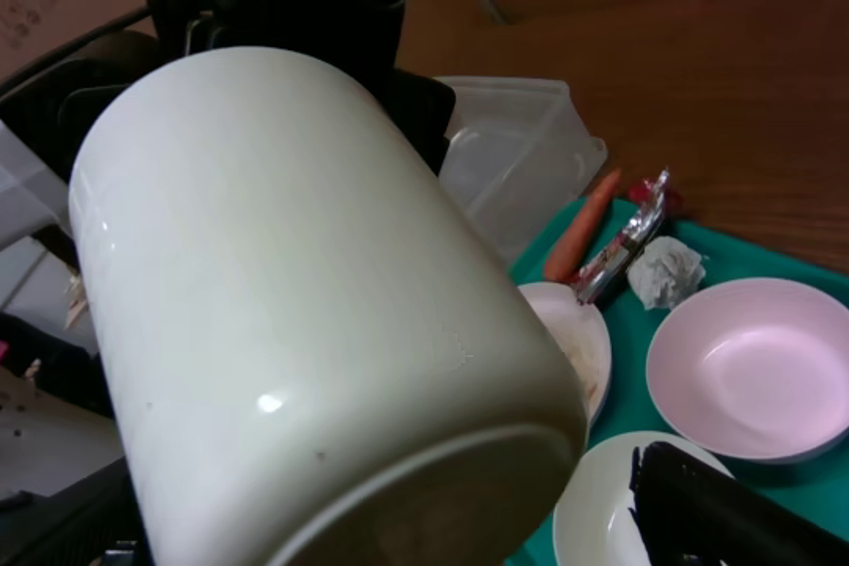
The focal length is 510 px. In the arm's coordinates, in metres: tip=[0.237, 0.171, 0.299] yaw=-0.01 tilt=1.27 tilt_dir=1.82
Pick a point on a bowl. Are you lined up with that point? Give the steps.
Bowl: at (761, 354)
Where the gripper would land if lowered straight down: (408, 467)
Gap right in the image: about 0.061 m
Gap up in the image: about 0.160 m
Image right, in the arm's axes = (cos(yaw), sin(yaw)) = (cos(-0.01), sin(-0.01)) = (1.000, -0.010)
Image up, in the arm's axes = (-sin(yaw), cos(yaw)) = (0.010, 1.000)
Move = gap right * image right + gap up * image up = 0.061 * (1.000, -0.010) + 0.160 * (0.010, 1.000) = (0.063, 0.159) m
Goal = tip + move = (0.237, 0.171) + (0.063, 0.159) = (0.300, 0.330) m
Distance to move = sqrt(0.063^2 + 0.159^2) = 0.171 m
Lined up (within 0.02 m)? 0.171 >= 0.02, so no
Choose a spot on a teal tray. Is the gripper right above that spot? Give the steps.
Teal tray: at (848, 489)
Where the gripper would land if lowered straight down: (408, 467)
Gap right in the image: about 0.066 m
Gap up in the image: about 0.070 m (as if seen from straight overhead; perspective puts the point's pixel below the landing spot)
Image right, in the arm's axes = (cos(yaw), sin(yaw)) = (cos(-0.01), sin(-0.01)) = (1.000, -0.010)
Image up, in the arm's axes = (-sin(yaw), cos(yaw)) = (0.010, 1.000)
Move = gap right * image right + gap up * image up = 0.066 * (1.000, -0.010) + 0.070 * (0.010, 1.000) = (0.067, 0.069) m
Goal = tip + move = (0.237, 0.171) + (0.067, 0.069) = (0.304, 0.240) m
Distance to move = sqrt(0.067^2 + 0.069^2) = 0.096 m
Lined up (within 0.02 m)? 0.096 >= 0.02, so no
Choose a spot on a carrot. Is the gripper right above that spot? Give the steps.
Carrot: at (573, 244)
Where the gripper would land if lowered straight down: (408, 467)
Gap right in the image: about -0.035 m (as if seen from straight overhead; perspective puts the point's pixel right of the landing spot)
Gap up in the image: about 0.323 m
Image right, in the arm's axes = (cos(yaw), sin(yaw)) = (cos(-0.01), sin(-0.01)) = (1.000, -0.010)
Image up, in the arm's axes = (-sin(yaw), cos(yaw)) = (0.010, 1.000)
Move = gap right * image right + gap up * image up = -0.035 * (1.000, -0.010) + 0.323 * (0.010, 1.000) = (-0.032, 0.323) m
Goal = tip + move = (0.237, 0.171) + (-0.032, 0.323) = (0.205, 0.494) m
Distance to move = sqrt((-0.032)^2 + 0.323^2) = 0.325 m
Lined up (within 0.02 m)? 0.325 >= 0.02, so no
